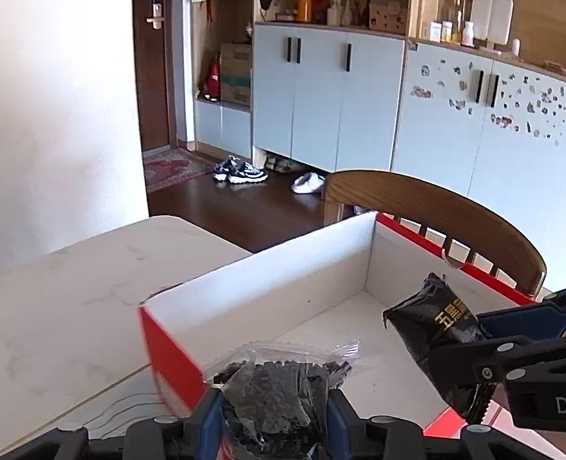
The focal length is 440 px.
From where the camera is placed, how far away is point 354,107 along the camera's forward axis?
216.4cm

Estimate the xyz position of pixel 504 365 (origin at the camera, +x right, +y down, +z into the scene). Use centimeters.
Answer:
(8.1, 4.6, 13.8)

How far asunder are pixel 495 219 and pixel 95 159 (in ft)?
3.610

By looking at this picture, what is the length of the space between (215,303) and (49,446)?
29.7 cm

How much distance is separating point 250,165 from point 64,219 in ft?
5.528

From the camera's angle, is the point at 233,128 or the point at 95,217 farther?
the point at 233,128

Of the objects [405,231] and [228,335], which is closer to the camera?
[228,335]

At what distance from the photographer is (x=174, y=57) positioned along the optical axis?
2.960m

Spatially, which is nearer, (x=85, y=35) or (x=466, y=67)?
(x=85, y=35)

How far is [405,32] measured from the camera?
6.027 ft

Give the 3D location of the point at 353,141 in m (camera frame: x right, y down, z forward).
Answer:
(0.363, -0.467, 2.241)

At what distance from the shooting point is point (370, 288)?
0.517m

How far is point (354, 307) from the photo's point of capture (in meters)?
0.497

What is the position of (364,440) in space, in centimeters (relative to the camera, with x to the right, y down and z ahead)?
(2.0, 5.0, 9.6)

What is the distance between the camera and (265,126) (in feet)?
8.726

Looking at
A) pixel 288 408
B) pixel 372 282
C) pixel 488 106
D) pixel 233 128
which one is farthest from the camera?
pixel 233 128

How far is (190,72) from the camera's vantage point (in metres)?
2.949

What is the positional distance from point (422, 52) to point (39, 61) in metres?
1.537

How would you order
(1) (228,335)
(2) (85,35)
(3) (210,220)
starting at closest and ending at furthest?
1. (1) (228,335)
2. (2) (85,35)
3. (3) (210,220)

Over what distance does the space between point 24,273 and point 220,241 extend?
0.289m

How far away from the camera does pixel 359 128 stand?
2.185 metres

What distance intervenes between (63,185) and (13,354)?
2.961ft

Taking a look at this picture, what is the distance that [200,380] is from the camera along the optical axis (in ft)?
0.881
